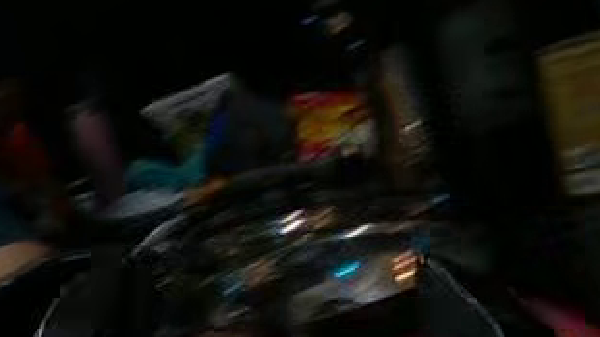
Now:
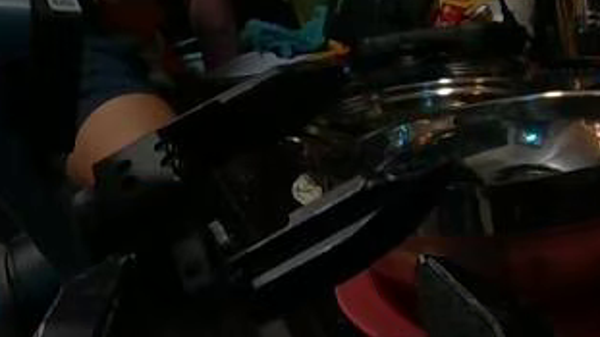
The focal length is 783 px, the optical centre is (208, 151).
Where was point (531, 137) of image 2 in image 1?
[344, 273]
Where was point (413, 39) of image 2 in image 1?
[275, 175]
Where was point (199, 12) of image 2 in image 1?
[87, 154]
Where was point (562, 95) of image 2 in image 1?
[369, 233]
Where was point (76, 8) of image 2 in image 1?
moved
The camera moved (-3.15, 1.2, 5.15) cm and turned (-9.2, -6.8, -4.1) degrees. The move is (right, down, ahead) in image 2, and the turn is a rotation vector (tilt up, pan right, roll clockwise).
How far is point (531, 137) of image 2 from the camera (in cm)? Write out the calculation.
Match in image 1: (344, 273)
Lens distortion: small
Without the rotation = (344, 273) rotated by (9.2, 6.8, 4.1) degrees = (435, 161)
Parallax in x = 435 - 531 = -96 px
Pixels from centre = 435 - 208 = 227 px
Depth = (focal length * move right - pixels from centre * move ahead) / parallax = (783 * (-3.15) - 227 * 5.15) / (-96) = (-2466.45 - 1169.05) / (-96) = -3635.5 / (-96) = 37.9 cm
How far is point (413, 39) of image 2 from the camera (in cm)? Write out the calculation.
Match in image 1: (275, 175)
Lens distortion: small
Without the rotation = (275, 175) rotated by (9.2, 6.8, 4.1) degrees = (374, 56)
Parallax in x = 374 - 413 = -39 px
Pixels from centre = 374 - 208 = 166 px
Depth = (focal length * move right - pixels from centre * move ahead) / parallax = (783 * (-3.15) - 166 * 5.15) / (-39) = (-2466.45 - 854.9) / (-39) = -3321.35 / (-39) = 85.2 cm
